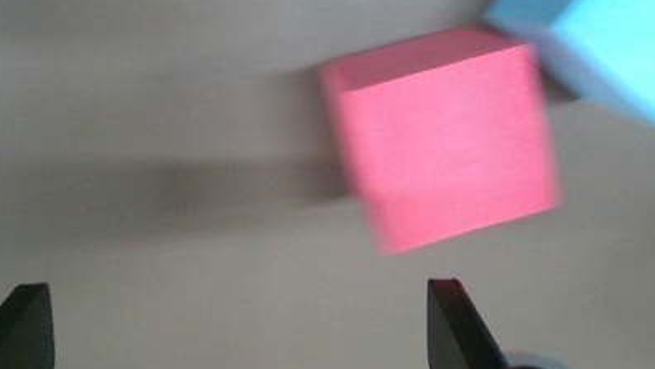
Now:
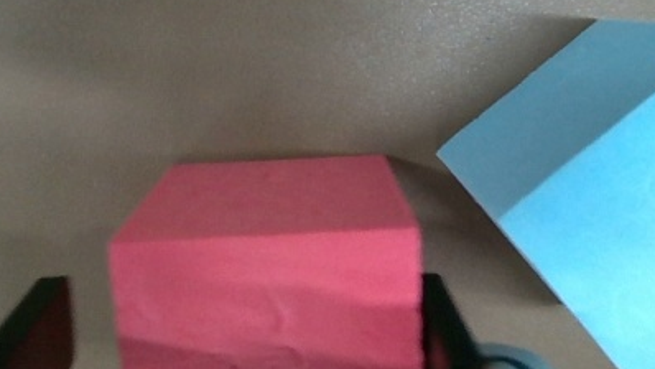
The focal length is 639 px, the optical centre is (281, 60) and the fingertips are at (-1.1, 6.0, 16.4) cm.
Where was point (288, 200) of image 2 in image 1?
[429, 53]
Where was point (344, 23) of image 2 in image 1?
out of view
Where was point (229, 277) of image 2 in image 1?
[421, 97]
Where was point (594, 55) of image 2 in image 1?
out of view
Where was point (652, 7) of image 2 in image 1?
out of view
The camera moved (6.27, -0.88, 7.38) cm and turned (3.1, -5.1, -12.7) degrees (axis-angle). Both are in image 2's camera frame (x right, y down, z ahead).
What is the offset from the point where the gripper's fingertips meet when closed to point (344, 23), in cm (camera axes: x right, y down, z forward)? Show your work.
In image 1: out of view, so can't triangulate
Depth ~ 17.6 cm
Right of the camera = (x - centre x) * depth / focal length = (344 - 281) * 17.6 / 639 = 1.7 cm
Down from the camera = (y - centre y) * depth / focal length = (23 - 60) * 17.6 / 639 = -1.0 cm
From the fingertips = (right, down, depth) - fingertips = (1.7, -1.0, 17.6) - (-1.1, 6.0, 16.4) = (2.8, -7.0, 1.2) cm
Between the fingers? no
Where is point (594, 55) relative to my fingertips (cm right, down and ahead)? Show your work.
In image 1: out of view, so can't triangulate
Depth ~ 15.2 cm
Right of the camera = (x - centre x) * depth / focal length = (594 - 281) * 15.2 / 639 = 7.4 cm
Down from the camera = (y - centre y) * depth / focal length = (55 - 60) * 15.2 / 639 = -0.1 cm
From the fingertips = (right, down, depth) - fingertips = (7.4, -0.1, 15.2) - (-1.1, 6.0, 16.4) = (8.5, -6.1, -1.2) cm
Between the fingers? no
